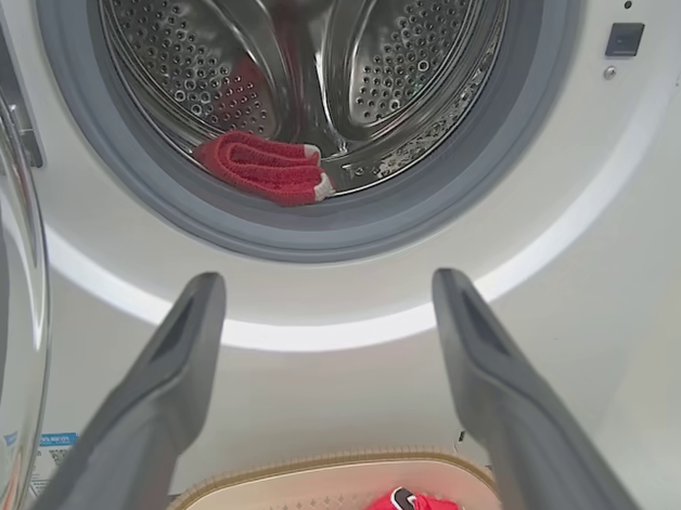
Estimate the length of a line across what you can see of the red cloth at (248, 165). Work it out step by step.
Actual span ~ 9.5 cm
Edge pixels: (195, 154), (330, 182)
Span in pixels = sqrt((330 - 195)**2 + (182 - 154)**2) = 138 px
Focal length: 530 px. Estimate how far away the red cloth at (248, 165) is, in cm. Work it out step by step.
Distance = focal length * actual span / span in pixels = 530 * 9.5 / 138 = 36.5 cm
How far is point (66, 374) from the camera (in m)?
0.38
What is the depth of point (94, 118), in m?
0.29
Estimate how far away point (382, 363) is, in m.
0.40
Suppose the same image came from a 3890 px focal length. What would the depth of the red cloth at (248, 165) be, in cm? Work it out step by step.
Distance = focal length * actual span / span in pixels = 3890 * 9.5 / 138 = 267.8 cm
